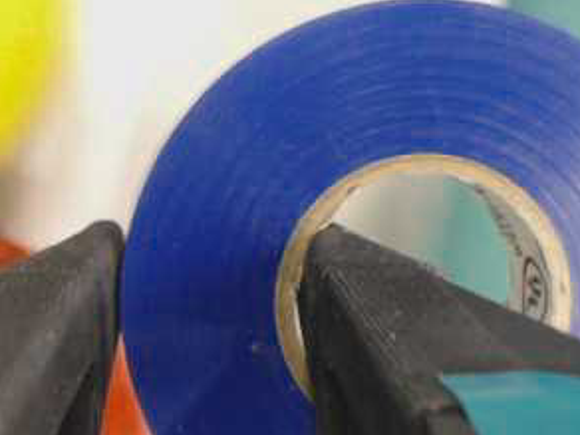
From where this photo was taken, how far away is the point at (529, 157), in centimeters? The point at (529, 157) sits about 13.2 centimeters away.
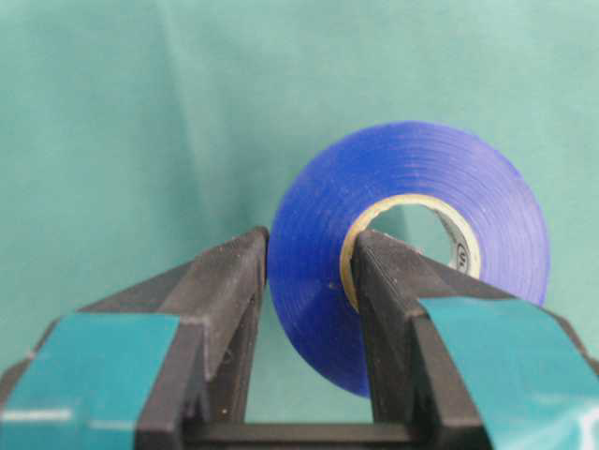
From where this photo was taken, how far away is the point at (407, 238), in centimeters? The point at (407, 238) sits about 20.5 centimeters away.
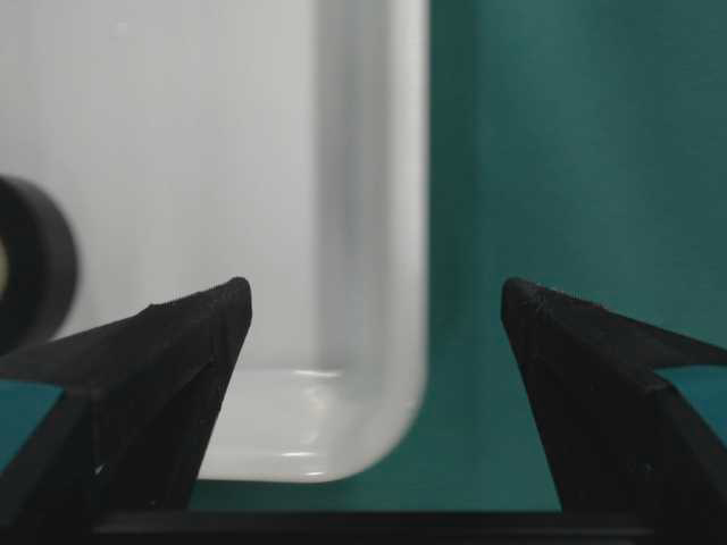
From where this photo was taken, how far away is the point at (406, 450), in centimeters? The point at (406, 450) sits about 23.4 centimeters away.
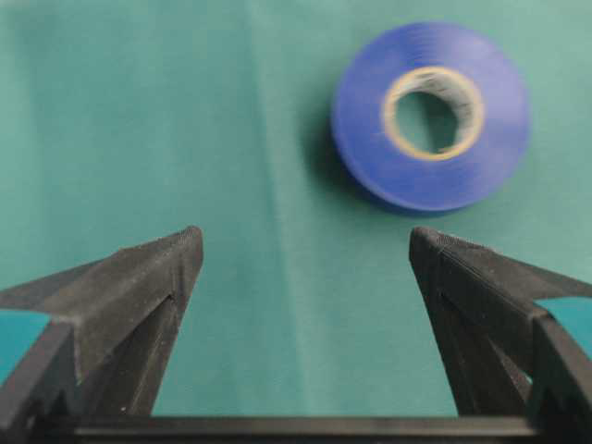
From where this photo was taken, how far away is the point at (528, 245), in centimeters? The point at (528, 245) sits about 23.0 centimeters away.
